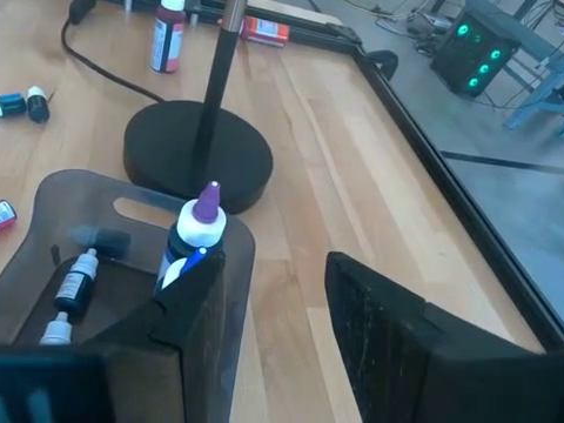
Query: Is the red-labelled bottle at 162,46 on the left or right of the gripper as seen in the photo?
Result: left
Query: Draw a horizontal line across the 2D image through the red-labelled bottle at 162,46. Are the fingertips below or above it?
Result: below
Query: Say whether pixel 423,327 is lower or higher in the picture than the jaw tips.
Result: lower
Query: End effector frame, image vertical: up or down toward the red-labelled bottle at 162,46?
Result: up
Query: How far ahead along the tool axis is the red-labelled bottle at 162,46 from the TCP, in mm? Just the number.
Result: 421
